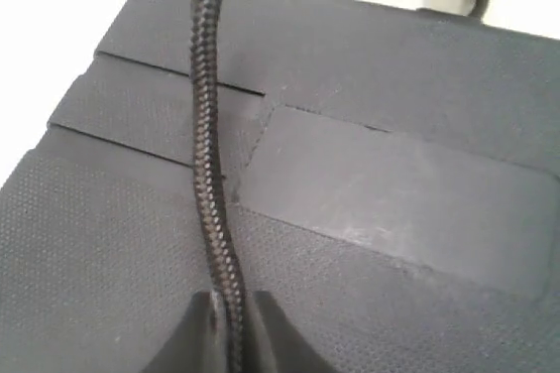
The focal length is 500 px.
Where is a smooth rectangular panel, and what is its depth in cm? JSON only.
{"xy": [388, 197], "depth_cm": 15.8}
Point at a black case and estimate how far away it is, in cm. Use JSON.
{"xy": [67, 252], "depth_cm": 16.2}
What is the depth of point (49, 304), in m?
0.155
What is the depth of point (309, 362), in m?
0.083
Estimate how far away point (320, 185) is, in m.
0.163
